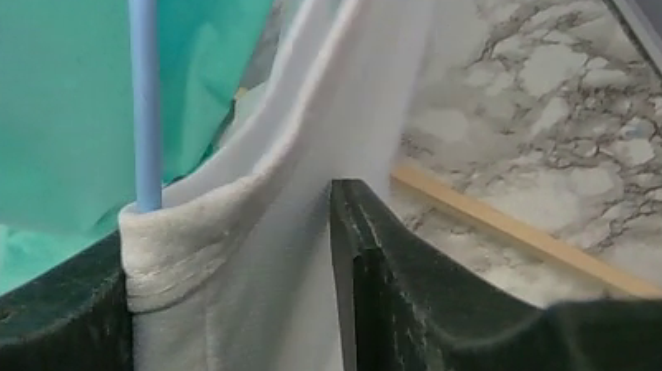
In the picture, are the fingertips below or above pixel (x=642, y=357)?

above

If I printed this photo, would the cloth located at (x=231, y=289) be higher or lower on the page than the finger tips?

lower

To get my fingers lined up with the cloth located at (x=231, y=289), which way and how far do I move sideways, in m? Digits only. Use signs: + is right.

-0.006

